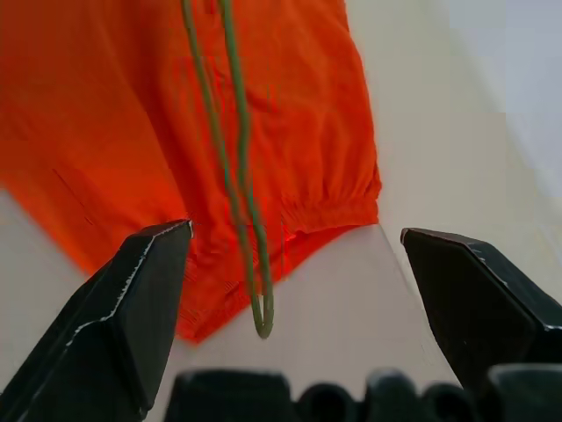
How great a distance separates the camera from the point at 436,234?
88 millimetres

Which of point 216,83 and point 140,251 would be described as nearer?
point 140,251

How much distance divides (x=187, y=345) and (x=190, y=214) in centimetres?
9.7

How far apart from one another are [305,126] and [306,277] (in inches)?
5.85

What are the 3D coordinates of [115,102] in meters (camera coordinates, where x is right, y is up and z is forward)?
(-0.127, 0.084, 0.269)

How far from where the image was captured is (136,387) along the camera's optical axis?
0.208 ft

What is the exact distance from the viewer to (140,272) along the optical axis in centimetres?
6.5

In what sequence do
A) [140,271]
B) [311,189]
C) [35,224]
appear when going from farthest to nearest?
1. [311,189]
2. [35,224]
3. [140,271]

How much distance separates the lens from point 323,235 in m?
0.33

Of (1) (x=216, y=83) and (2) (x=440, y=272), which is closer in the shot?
(2) (x=440, y=272)

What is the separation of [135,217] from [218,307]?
0.09m

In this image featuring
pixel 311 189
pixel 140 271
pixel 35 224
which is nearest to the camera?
pixel 140 271

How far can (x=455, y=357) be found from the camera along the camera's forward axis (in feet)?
0.25

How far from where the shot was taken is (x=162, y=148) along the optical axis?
27.3 cm

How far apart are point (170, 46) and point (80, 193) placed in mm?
152

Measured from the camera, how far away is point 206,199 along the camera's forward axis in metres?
0.27

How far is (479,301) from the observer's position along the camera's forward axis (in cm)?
6.8

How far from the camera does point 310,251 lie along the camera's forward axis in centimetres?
31.8

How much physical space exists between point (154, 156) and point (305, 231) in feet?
0.47

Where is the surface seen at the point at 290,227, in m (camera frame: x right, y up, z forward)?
(0.011, -0.016, 0.307)

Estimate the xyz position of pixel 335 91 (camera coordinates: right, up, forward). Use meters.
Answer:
(0.063, 0.130, 0.380)

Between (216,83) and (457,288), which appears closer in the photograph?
(457,288)
